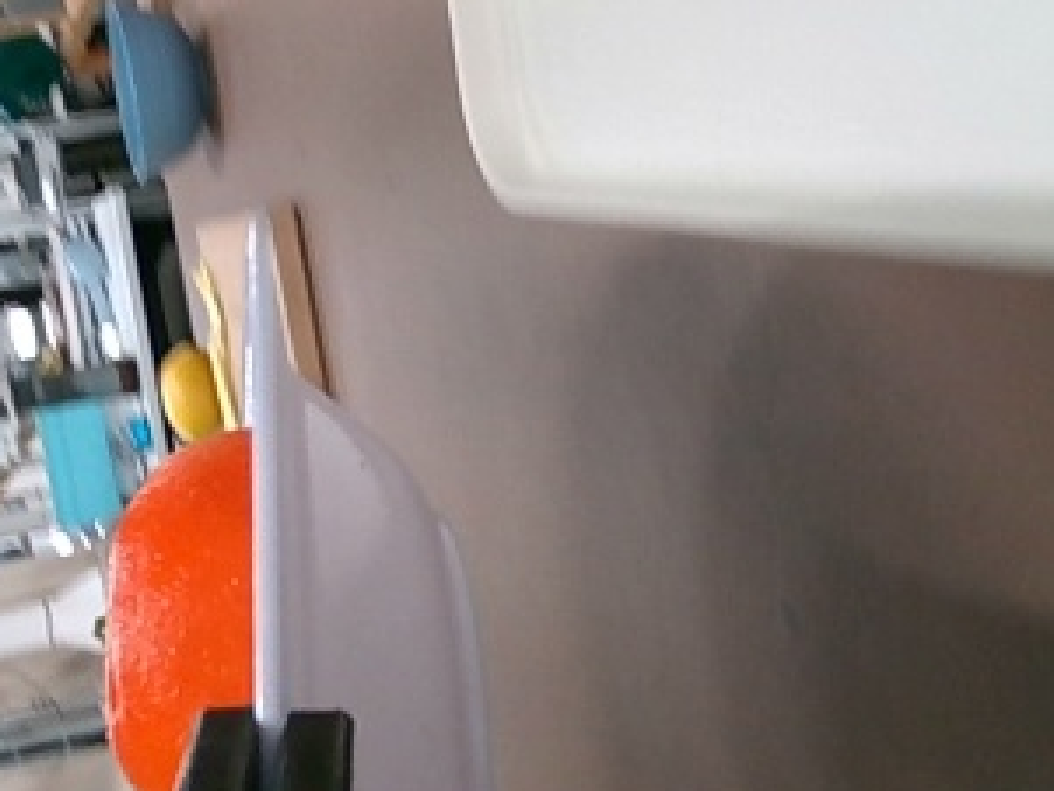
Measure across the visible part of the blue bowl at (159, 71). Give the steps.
Actual size ≈ 10.9 cm
Edges: (151, 14), (171, 163)
Size in the image = √((171 − 151)² + (163 − 14)²) = 150 px
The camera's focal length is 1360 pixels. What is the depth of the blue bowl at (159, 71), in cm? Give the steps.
Depth = focal length × actual size / size in the image = 1360 × 10.9 / 150 = 98.8 cm
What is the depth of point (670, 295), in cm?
33.4
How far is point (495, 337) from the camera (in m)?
0.467
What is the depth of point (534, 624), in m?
0.475
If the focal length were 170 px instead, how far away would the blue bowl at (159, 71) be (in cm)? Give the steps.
Depth = focal length × actual size / size in the image = 170 × 10.9 / 150 = 12.4 cm
